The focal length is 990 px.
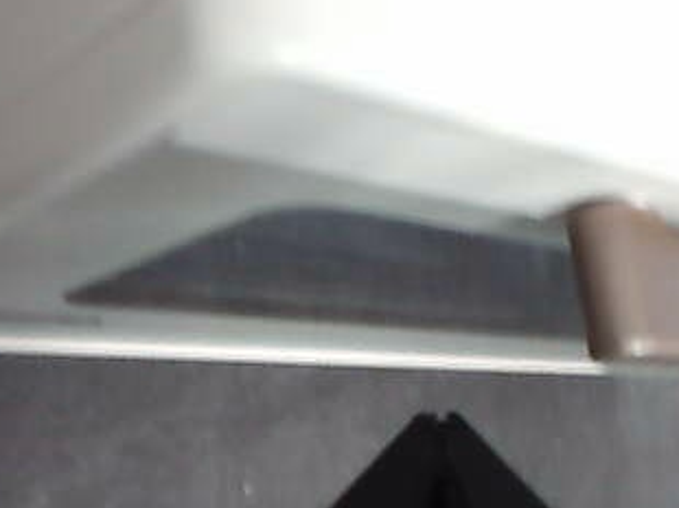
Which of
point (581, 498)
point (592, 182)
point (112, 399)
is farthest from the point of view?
point (581, 498)

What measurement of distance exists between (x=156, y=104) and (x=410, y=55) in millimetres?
31

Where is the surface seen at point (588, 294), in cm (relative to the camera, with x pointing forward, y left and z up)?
(16.2, -4.1, -0.7)

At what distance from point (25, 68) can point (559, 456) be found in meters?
0.34

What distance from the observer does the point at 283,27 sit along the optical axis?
111 mm

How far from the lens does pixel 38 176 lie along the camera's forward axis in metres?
0.14

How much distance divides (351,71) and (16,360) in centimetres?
20.8

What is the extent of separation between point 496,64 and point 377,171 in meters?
0.03

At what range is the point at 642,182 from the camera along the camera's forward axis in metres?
0.16

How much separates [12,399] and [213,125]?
19.0 cm

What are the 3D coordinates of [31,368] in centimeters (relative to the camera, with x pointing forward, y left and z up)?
(29.9, 8.8, -3.3)

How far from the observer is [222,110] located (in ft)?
0.41

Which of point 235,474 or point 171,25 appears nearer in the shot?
point 171,25

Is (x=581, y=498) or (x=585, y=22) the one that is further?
(x=581, y=498)

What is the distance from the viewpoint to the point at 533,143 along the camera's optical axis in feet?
0.47

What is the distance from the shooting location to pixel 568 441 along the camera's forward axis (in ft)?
1.45

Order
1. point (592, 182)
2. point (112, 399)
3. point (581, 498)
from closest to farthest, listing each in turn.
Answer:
point (592, 182)
point (112, 399)
point (581, 498)

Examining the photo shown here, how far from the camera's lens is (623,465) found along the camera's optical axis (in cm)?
46.3

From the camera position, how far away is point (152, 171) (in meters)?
0.14

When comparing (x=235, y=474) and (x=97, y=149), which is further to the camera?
(x=235, y=474)

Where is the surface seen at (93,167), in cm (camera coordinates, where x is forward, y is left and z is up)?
(13.7, 3.3, 1.2)

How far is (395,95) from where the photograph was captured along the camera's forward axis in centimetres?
12.4

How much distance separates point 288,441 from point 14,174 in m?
0.22
